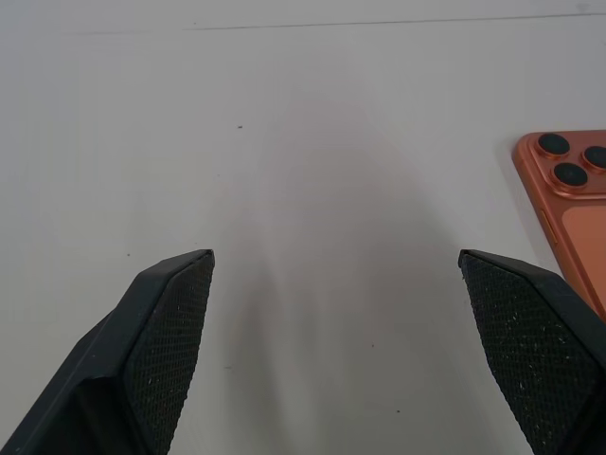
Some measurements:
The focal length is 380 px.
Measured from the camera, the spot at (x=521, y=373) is 7.4 cm away.
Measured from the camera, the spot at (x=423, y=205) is 16.7 cm away.
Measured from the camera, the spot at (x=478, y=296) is 9.2 cm away.
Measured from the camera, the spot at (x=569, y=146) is 17.1 cm away.
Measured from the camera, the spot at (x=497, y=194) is 17.4 cm away.
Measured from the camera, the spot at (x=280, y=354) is 13.5 cm away.
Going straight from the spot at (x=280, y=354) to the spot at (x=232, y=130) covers 11.9 cm.
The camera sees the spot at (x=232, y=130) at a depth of 19.7 cm.
